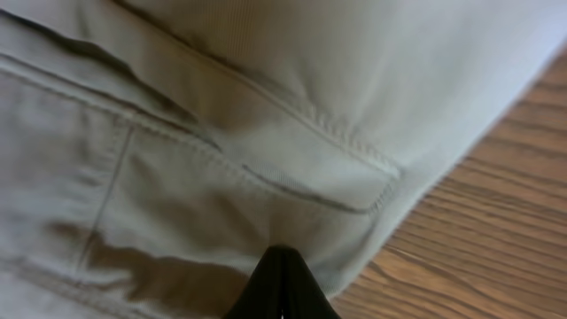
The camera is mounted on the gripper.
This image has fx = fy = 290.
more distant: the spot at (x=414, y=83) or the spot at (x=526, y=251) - the spot at (x=526, y=251)
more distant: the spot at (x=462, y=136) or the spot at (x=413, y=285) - the spot at (x=413, y=285)
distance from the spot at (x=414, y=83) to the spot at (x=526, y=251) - 10cm
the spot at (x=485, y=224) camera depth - 13cm
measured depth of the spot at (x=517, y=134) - 12cm
